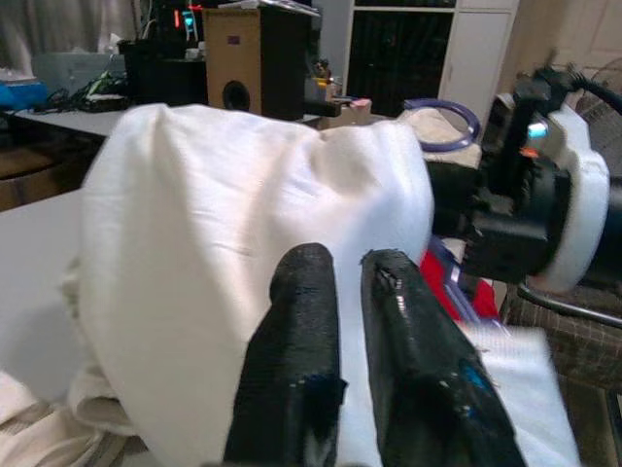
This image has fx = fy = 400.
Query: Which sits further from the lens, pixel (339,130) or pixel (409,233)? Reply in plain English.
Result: I'd go with pixel (339,130).
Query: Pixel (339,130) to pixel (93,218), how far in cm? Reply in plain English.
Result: About 17.8 cm.
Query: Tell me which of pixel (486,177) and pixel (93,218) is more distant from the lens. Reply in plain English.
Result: Pixel (93,218) is the more distant one.
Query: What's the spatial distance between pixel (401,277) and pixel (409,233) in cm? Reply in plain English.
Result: approx 10.3 cm
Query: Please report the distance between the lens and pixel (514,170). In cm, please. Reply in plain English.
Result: I'd estimate 18.5 cm.
